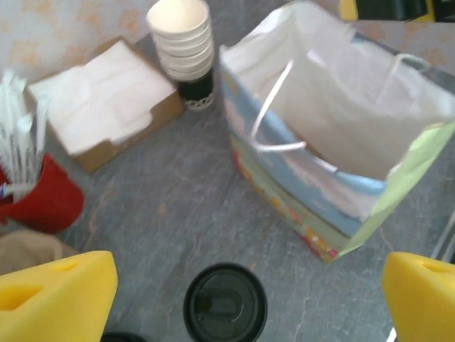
The paper bag located at (340, 124) lies to the gripper's right.
The distance from the camera to the paper bag located at (340, 124) is 16.1 inches.
